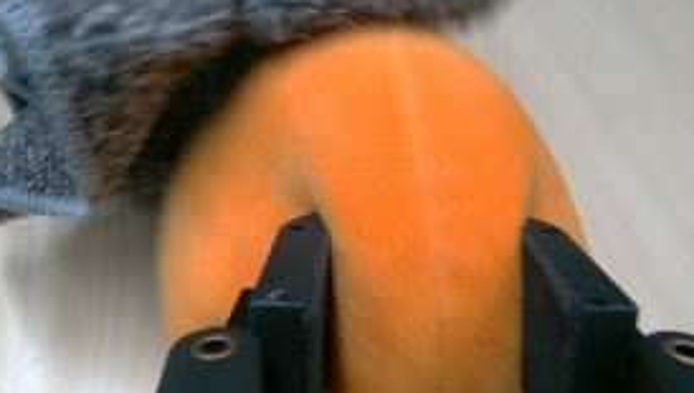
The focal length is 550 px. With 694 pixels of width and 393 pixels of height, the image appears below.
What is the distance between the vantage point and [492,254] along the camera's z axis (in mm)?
90

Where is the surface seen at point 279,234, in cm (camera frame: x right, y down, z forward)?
(-1.1, 0.6, 9.2)

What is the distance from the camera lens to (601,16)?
38.9 centimetres

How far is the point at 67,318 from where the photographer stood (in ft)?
0.65

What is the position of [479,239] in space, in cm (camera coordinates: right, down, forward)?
(2.2, 0.7, 9.0)

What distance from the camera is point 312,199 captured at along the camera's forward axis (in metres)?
0.10

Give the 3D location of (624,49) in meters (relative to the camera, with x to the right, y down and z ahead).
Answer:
(0.186, -0.099, 0.366)

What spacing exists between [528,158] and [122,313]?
0.515 ft

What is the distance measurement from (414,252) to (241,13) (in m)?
0.06

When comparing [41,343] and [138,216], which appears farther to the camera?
[138,216]

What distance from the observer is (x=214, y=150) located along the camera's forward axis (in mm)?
140

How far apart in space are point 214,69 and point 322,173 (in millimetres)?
55

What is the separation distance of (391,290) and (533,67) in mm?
289

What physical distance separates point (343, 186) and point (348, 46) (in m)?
0.04

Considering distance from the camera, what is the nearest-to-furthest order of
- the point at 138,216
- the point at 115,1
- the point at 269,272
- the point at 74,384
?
the point at 269,272, the point at 115,1, the point at 74,384, the point at 138,216

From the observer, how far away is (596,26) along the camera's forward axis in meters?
0.38

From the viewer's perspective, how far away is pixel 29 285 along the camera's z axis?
20.3 centimetres

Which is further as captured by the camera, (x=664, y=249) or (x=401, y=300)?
(x=664, y=249)

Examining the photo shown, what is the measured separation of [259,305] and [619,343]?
4.7cm

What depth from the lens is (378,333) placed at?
8.4cm

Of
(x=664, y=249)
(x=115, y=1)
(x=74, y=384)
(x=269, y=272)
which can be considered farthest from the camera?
(x=664, y=249)

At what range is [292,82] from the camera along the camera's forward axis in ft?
0.37
